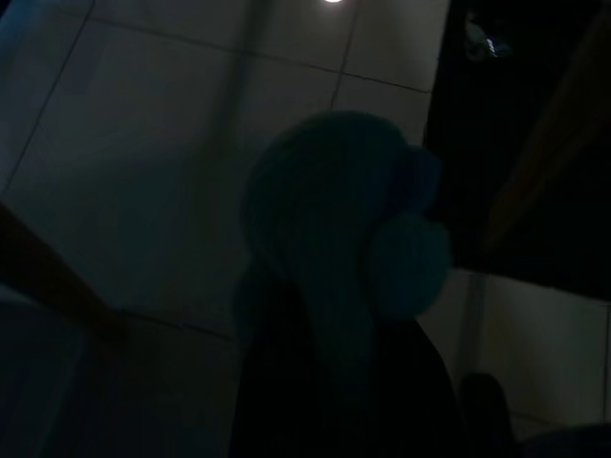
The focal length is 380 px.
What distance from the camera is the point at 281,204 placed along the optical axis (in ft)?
0.29

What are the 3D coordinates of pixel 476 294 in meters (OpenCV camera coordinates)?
(0.305, 0.116, 0.680)

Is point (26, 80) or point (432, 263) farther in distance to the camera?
point (26, 80)

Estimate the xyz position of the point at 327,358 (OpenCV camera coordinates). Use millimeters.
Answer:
(4, 24, 72)

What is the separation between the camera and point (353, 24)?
31.55 inches

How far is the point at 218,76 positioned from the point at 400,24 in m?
0.40

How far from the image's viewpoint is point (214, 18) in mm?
792

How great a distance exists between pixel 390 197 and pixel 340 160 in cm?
1.5

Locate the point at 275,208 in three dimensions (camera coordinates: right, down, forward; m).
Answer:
(-0.007, -0.005, 0.087)

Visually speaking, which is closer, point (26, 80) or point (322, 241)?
point (322, 241)

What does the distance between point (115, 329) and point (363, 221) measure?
628 mm

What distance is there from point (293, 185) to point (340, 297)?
2.9cm

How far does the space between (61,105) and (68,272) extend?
486mm

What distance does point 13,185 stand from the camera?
697mm

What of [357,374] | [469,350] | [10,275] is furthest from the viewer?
[469,350]

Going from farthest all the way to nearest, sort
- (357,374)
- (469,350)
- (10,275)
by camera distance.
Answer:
(469,350) → (10,275) → (357,374)

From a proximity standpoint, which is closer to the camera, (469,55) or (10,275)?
(10,275)

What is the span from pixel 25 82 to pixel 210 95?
0.36 m

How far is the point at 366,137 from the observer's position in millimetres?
88

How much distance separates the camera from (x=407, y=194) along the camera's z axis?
0.08 m

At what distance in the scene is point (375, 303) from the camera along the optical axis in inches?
2.91

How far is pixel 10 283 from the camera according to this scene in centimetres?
33.8

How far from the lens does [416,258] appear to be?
73mm
